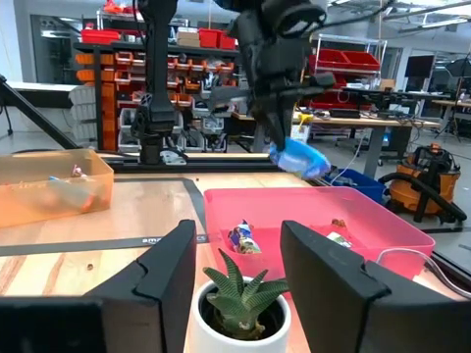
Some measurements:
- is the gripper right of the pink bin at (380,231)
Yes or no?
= No
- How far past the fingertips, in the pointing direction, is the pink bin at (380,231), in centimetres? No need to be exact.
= 32
